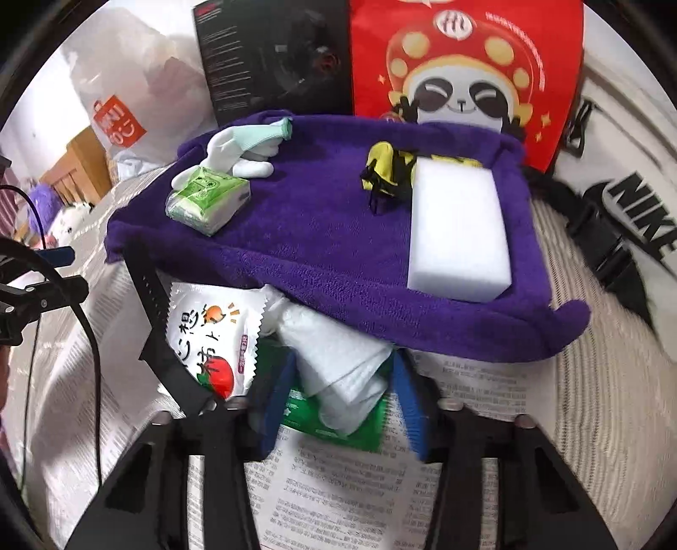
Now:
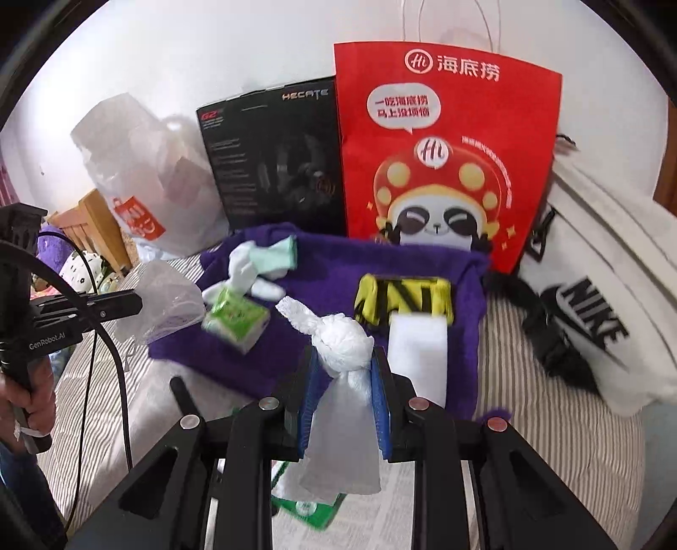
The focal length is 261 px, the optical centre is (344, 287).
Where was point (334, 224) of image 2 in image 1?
[338, 107]
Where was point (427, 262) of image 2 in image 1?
[451, 140]
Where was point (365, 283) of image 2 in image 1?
[377, 147]
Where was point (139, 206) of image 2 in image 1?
[119, 105]
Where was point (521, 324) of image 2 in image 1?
[565, 228]
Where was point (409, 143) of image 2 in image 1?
[427, 15]
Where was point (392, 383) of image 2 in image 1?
on the gripper
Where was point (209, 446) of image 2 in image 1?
on the gripper
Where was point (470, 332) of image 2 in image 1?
[518, 208]
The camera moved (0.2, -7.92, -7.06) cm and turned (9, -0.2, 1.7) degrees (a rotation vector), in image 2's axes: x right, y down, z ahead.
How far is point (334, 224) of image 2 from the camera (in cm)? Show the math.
In image 1: (338, 107)
Lens distortion: too large to triangulate
Depth ≈ 34.3 cm
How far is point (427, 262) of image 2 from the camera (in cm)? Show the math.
In image 1: (451, 140)
Lens distortion: too large to triangulate
Depth ≈ 29.5 cm
